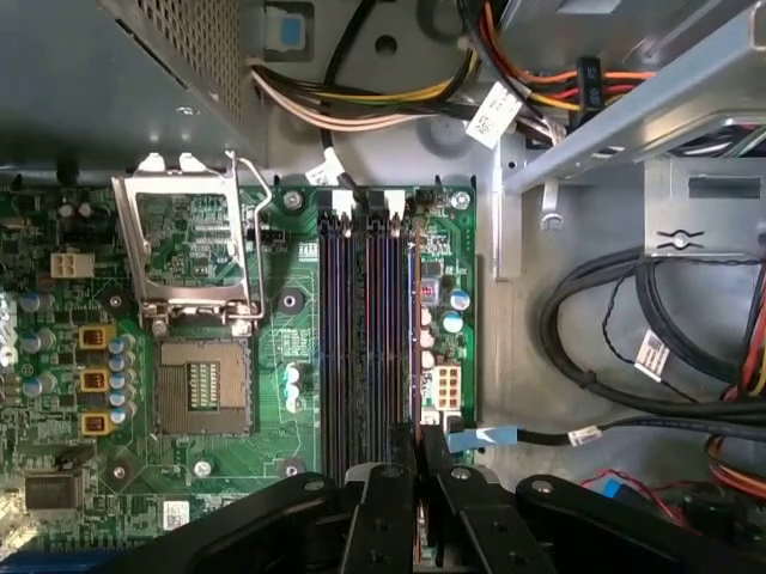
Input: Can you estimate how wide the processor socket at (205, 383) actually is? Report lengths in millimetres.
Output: roughly 40 millimetres
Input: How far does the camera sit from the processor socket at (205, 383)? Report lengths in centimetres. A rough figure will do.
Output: roughly 20 centimetres
